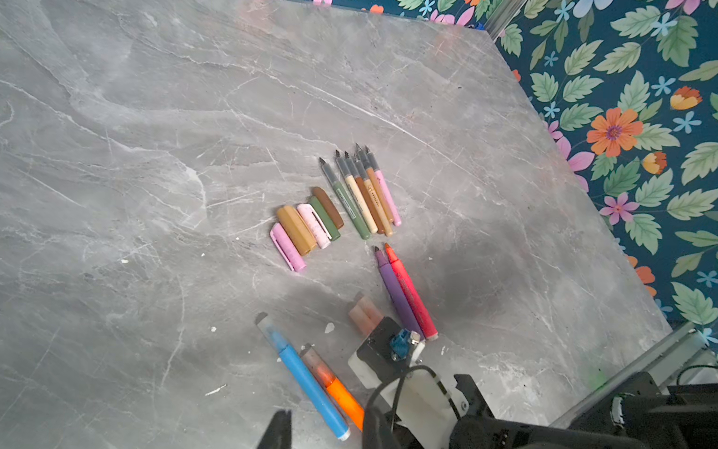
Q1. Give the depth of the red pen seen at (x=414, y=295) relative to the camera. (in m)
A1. Relative to the camera, the red pen seen at (x=414, y=295) sits at a depth of 0.39 m.

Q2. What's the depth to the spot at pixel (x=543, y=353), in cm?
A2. The distance between the lens and the spot at pixel (x=543, y=353) is 45 cm.

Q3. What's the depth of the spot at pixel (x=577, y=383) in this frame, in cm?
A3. Seen from the camera, the spot at pixel (x=577, y=383) lies at a depth of 46 cm.

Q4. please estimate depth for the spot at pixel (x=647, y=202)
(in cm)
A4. The depth of the spot at pixel (x=647, y=202) is 68 cm.

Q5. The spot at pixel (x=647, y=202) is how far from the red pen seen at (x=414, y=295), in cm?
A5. The straight-line distance between the red pen seen at (x=414, y=295) and the spot at pixel (x=647, y=202) is 59 cm.

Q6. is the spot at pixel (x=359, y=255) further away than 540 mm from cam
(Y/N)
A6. N

